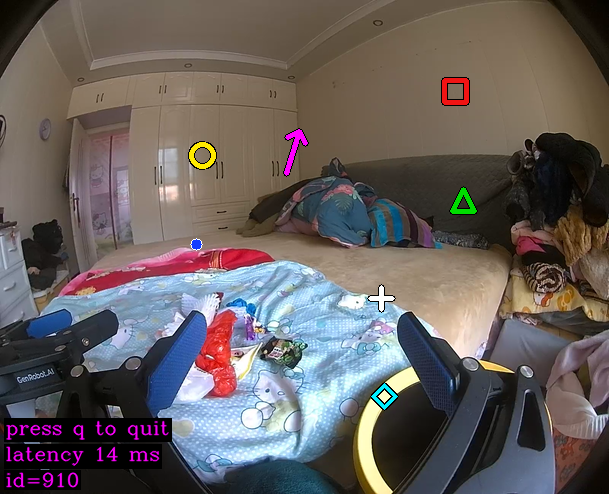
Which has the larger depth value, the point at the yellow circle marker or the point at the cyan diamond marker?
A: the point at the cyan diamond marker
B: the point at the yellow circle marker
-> B
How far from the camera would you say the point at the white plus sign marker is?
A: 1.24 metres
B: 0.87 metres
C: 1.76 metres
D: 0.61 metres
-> D
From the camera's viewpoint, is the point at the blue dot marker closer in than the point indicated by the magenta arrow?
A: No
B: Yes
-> B
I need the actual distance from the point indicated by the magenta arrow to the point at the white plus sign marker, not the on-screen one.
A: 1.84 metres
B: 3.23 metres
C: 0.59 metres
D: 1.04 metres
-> B
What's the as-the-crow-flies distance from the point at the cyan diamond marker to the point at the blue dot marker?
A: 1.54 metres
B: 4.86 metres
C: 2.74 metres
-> A
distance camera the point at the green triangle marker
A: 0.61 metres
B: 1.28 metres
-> B
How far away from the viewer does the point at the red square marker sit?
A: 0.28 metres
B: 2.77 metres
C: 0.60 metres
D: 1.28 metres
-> D
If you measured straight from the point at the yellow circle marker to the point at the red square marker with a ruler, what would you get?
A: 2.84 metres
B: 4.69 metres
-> A
